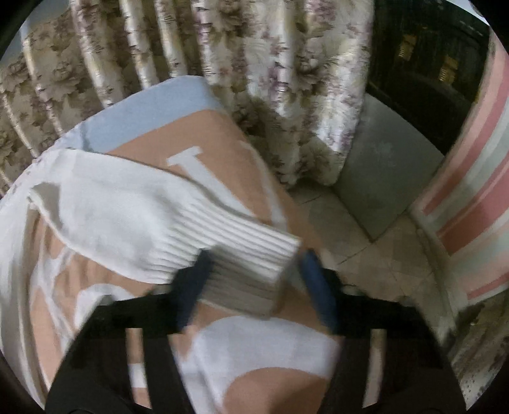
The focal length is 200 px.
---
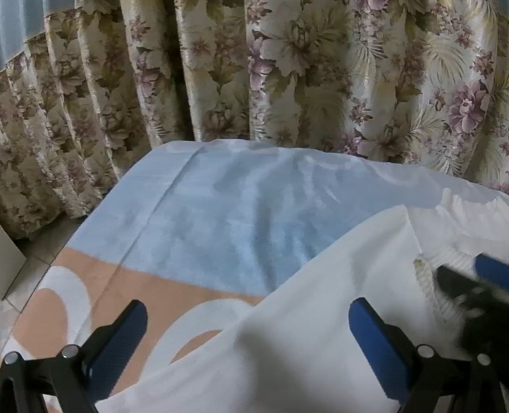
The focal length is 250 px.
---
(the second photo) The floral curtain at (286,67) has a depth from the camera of 39 cm.
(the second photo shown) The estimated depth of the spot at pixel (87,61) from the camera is 42 cm.
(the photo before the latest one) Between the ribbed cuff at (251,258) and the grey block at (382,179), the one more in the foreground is the ribbed cuff.
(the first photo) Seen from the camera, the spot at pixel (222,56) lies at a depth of 43 cm.
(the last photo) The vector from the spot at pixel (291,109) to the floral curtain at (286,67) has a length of 9 cm.
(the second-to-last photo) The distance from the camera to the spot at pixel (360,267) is 67 cm.
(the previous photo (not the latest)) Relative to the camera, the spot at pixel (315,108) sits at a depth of 55 cm.
